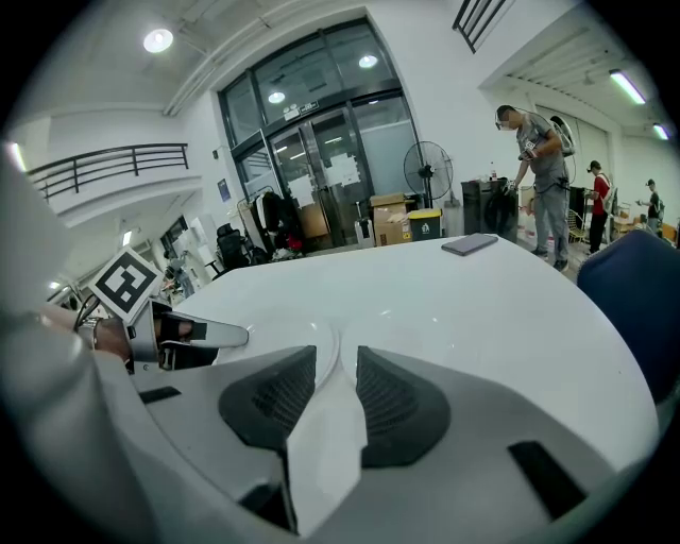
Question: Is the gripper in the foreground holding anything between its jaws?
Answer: No, nothing

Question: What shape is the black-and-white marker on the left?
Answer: Square

Question: Give the depth of the pedestal fan seen at (427, 171) relative to the camera. [cm] Digits only.
Answer: 181

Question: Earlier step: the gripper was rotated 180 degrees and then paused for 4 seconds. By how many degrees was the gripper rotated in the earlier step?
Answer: The gripper was rotated 180 degrees.

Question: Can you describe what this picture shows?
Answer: A gripper's open jaws are over a white table with plates and a phone-like object on it, in a large white-walled room with glass doors, a fan, boxes and several people in the background.

Question: Figure out the depth difference between the surface at (243, 187) and the closer surface at (446, 328)
[cm] Digits only.
Answer: 292

